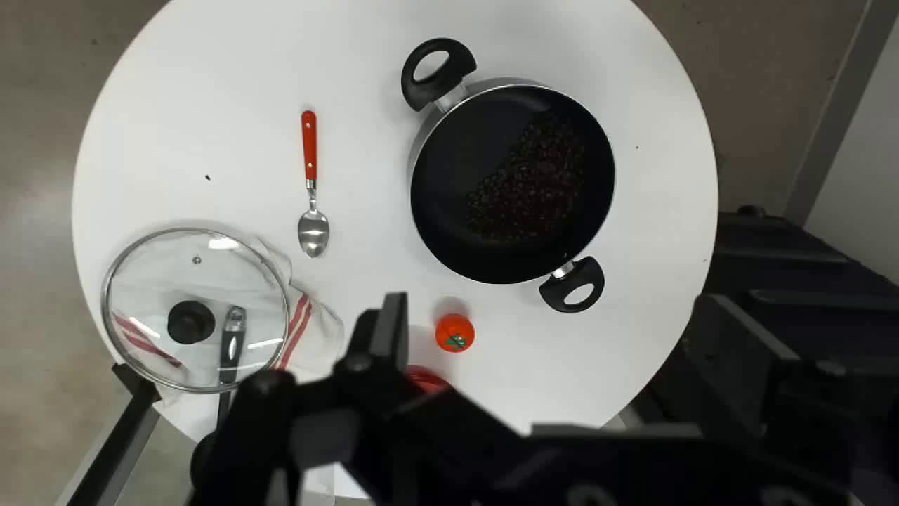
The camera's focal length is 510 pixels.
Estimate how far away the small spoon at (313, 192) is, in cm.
67.6
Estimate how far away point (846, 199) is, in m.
1.390
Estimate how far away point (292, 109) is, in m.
0.623
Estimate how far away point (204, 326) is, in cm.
66.4
